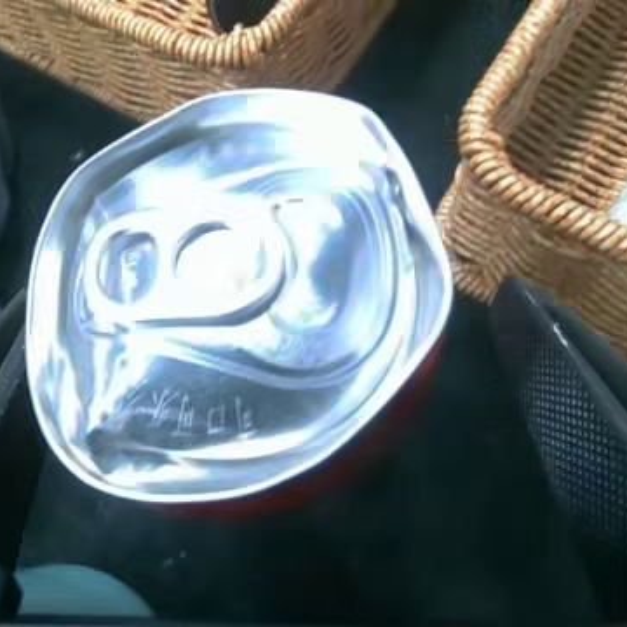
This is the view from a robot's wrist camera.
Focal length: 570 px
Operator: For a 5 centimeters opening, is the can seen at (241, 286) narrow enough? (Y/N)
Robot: N
